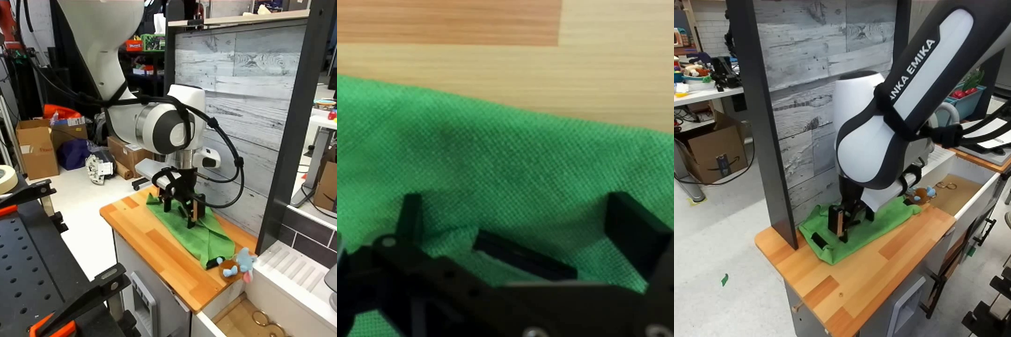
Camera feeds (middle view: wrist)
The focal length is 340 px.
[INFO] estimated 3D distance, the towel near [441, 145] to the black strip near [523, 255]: 6 cm
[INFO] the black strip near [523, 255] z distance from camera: 16 cm
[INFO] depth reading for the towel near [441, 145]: 14 cm
